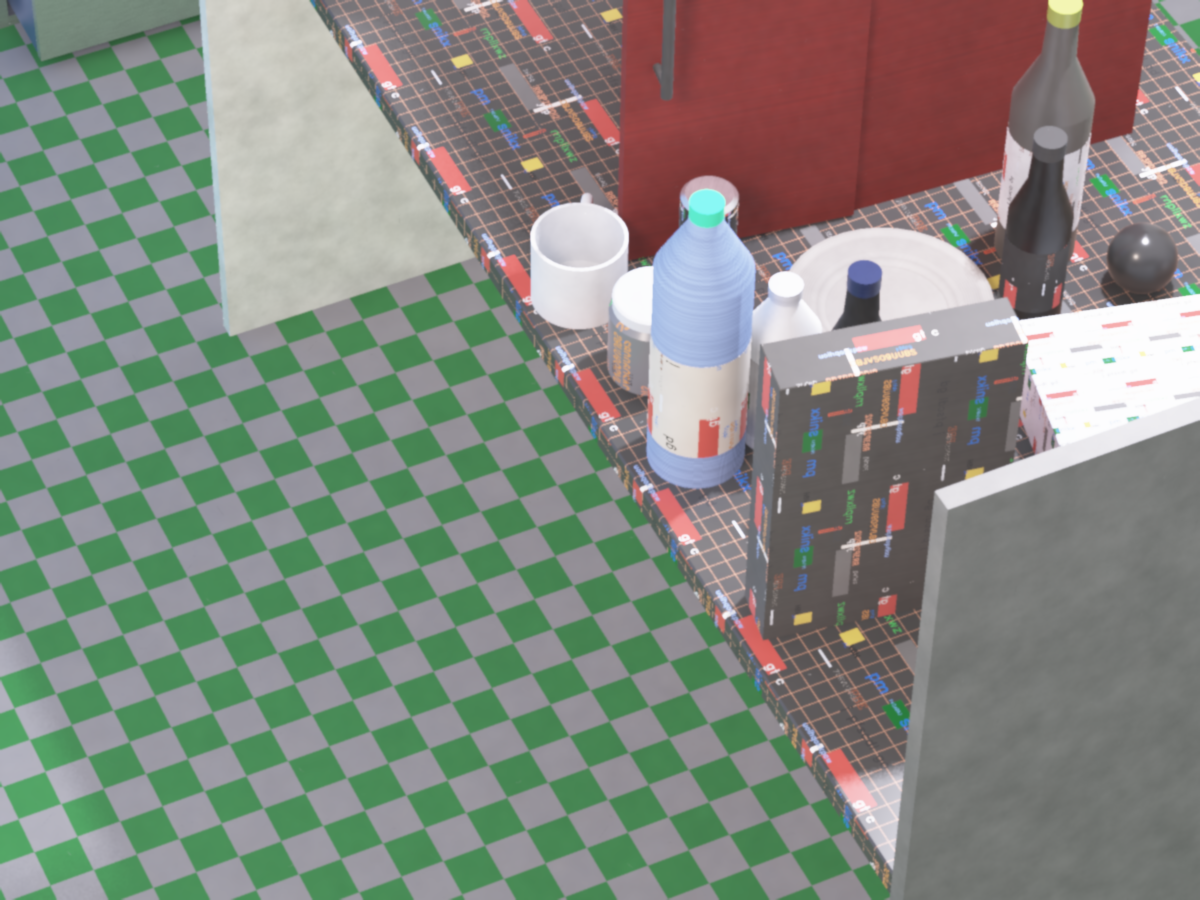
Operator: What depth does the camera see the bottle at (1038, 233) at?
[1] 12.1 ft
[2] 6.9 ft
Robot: [1]
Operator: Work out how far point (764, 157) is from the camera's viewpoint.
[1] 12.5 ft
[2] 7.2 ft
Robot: [1]
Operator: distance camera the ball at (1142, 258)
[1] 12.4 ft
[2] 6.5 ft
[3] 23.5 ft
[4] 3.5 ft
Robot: [1]
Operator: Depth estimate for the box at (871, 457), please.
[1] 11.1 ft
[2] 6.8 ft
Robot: [1]
